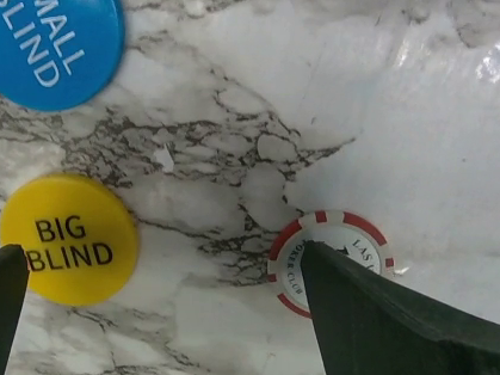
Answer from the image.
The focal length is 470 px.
**Question:** I need the approach-axis distance from the fingertips to the yellow disc. Tell me briefly.
**Answer:** About 0.4 in, forward only.

**Question:** am I lined up on the yellow disc to within 0.9 in
Reply YES or NO.
**Answer:** NO

